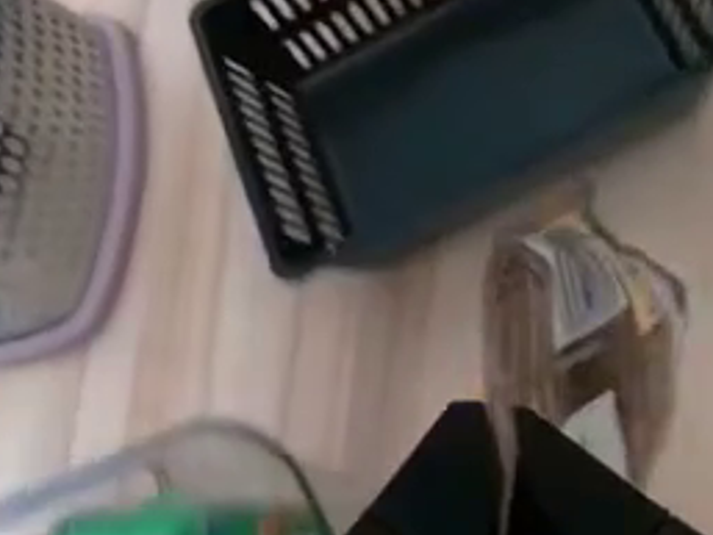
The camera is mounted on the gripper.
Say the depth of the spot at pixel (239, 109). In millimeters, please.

306 millimeters

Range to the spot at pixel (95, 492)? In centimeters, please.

34.3 centimeters

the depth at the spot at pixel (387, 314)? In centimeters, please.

31.8 centimeters

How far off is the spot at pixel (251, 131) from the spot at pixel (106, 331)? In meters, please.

0.111 meters

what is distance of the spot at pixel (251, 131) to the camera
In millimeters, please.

304 millimeters

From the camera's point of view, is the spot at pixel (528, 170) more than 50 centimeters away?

no

